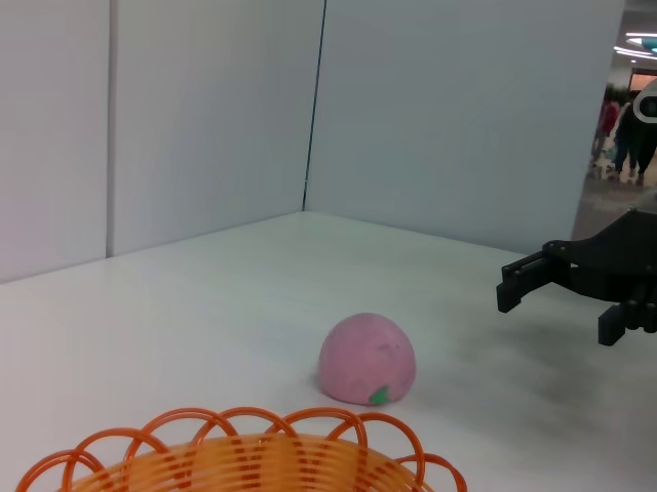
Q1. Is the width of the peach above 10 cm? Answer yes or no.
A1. no

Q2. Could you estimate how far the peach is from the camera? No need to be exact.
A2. 37 cm

